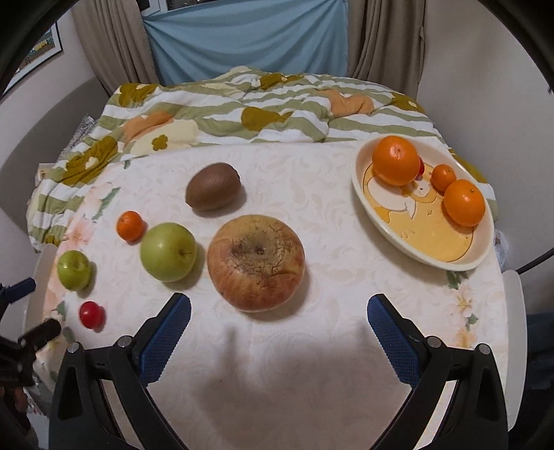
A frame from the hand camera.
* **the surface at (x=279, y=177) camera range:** 247 millimeters
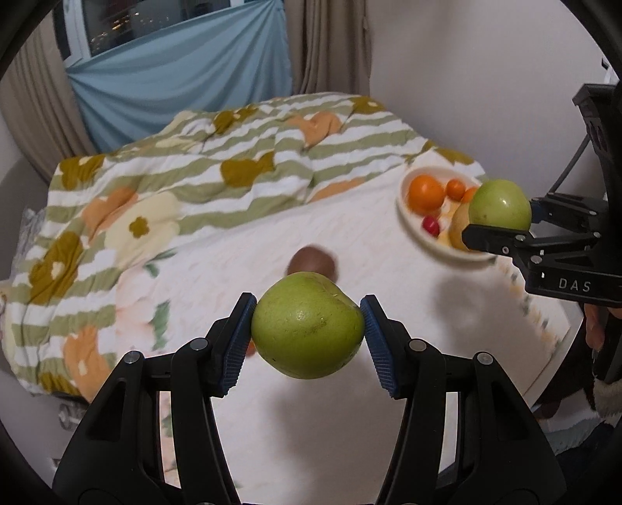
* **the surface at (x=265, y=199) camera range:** 564 millimeters
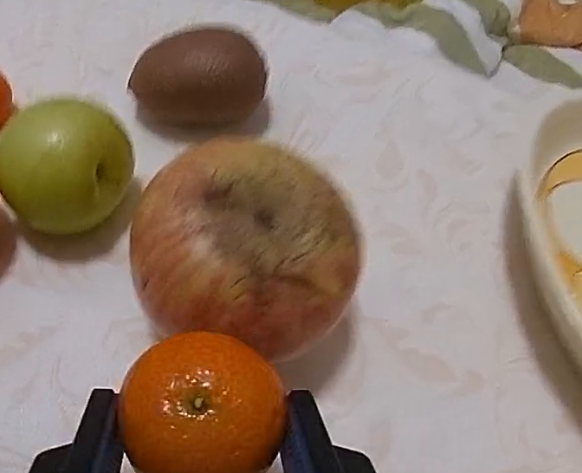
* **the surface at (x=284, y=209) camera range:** 146 millimeters
